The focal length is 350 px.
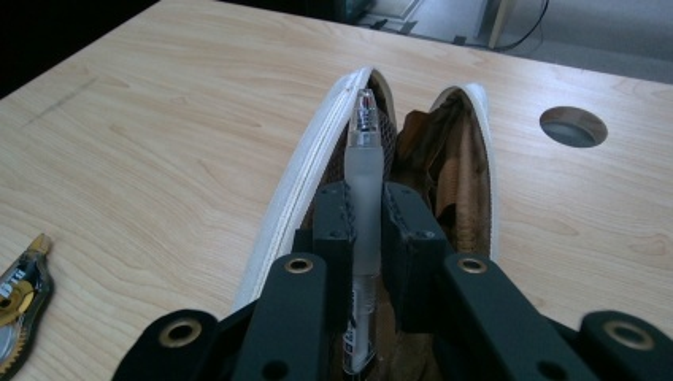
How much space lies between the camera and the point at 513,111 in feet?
0.977

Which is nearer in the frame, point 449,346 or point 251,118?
point 449,346

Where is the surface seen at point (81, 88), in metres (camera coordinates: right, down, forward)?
(-0.283, -0.116, 0.383)

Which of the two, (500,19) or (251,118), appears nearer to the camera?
(251,118)

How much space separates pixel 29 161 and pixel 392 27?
61.16 inches

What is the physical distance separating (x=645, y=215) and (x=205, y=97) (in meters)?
0.376

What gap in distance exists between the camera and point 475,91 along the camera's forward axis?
16.4 centimetres

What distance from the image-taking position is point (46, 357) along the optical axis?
0.208m

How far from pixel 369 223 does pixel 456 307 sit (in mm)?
41

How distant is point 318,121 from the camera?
0.508 ft

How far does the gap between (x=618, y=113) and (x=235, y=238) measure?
324 millimetres

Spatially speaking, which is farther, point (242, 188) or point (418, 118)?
point (242, 188)

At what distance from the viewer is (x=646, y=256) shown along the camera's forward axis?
0.692 ft

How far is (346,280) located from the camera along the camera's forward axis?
8.0 cm

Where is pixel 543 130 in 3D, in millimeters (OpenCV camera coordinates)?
(177, -51, 290)

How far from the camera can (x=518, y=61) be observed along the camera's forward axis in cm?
33.9

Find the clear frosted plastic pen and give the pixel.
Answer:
(364, 186)

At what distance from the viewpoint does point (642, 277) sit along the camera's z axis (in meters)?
0.204
